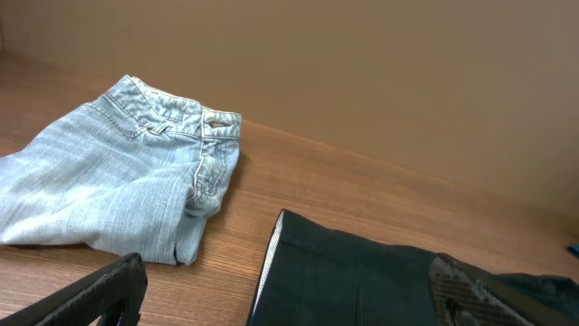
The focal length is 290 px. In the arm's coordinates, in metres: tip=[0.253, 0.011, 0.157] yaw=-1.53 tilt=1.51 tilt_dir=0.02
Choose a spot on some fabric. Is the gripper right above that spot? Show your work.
Fabric: pixel (119, 204)
Where the gripper would land: below the picture
Error right in the picture ≈ -0.116 m
Error up in the picture ≈ 0.136 m
Picture right, in the arm's axes = (cos(yaw), sin(yaw)) = (cos(-1.53), sin(-1.53)) = (0.041, -0.999)
Picture up, in the arm's axes = (-sin(yaw), cos(yaw)) = (0.999, 0.041)
Move = error right × picture right + error up × picture up = -0.116 × (0.041, -0.999) + 0.136 × (0.999, 0.041) = (0.131, 0.121) m
Target = tip + move = (0.253, 0.011) + (0.131, 0.121) = (0.384, 0.132) m
Distance to move = √(0.131² + 0.121²) = 0.178 m
Lined up (within 0.02 m)? 0.178 ≥ 0.02, so no
